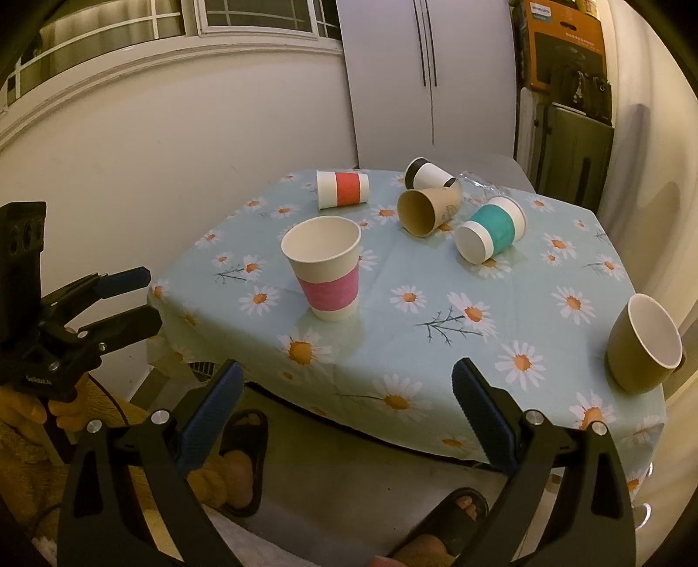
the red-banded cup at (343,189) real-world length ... 9.2 centimetres
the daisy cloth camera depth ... 21.4 centimetres
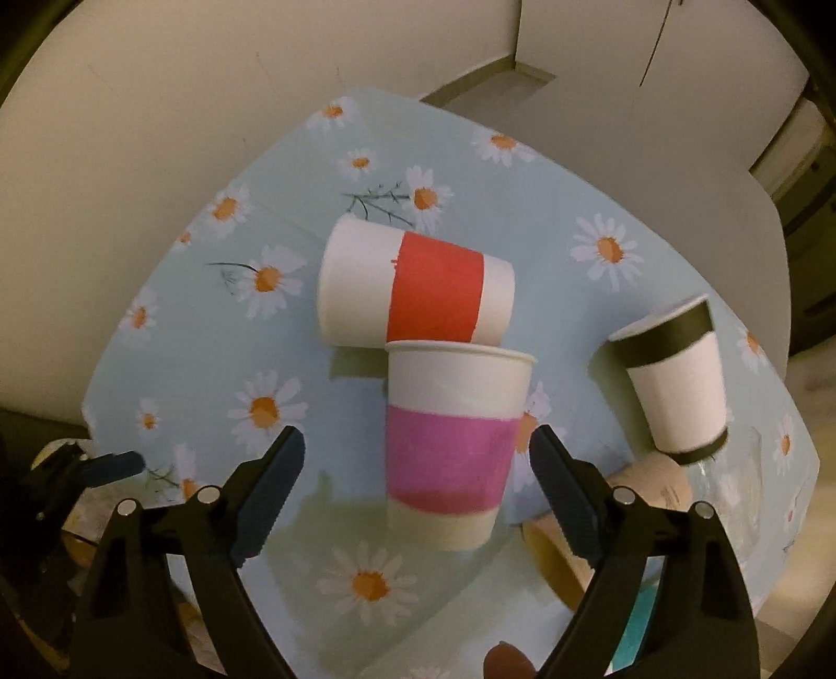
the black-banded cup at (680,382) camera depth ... 12.5 centimetres
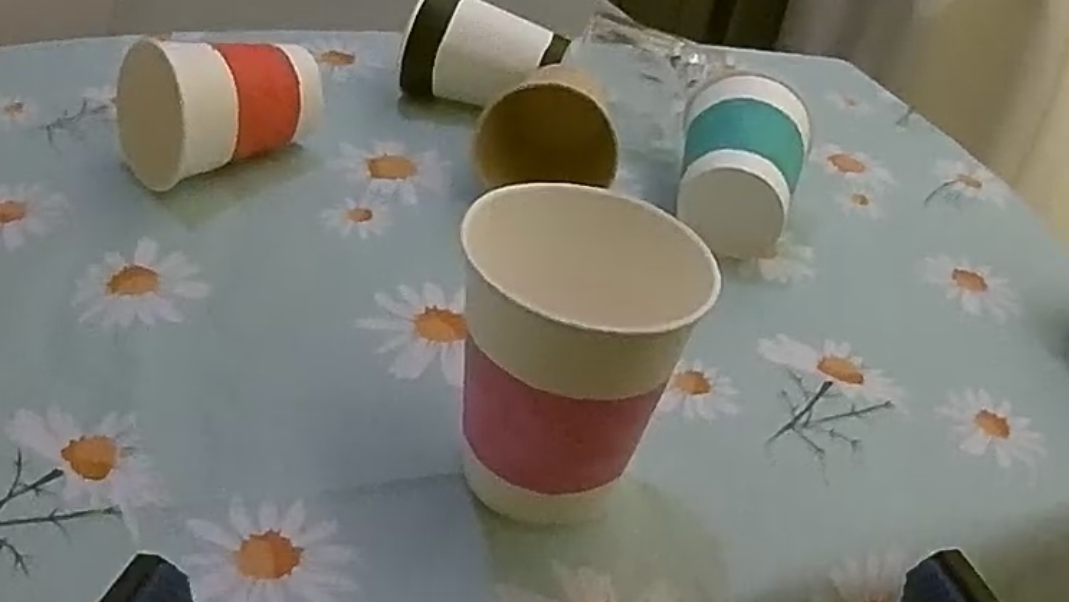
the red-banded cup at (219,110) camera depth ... 38.8 centimetres
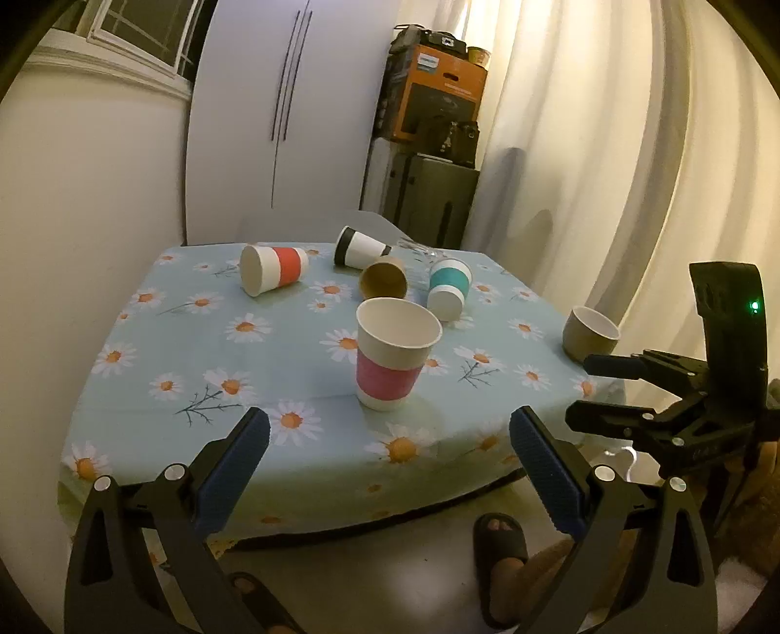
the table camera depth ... 20.3 centimetres
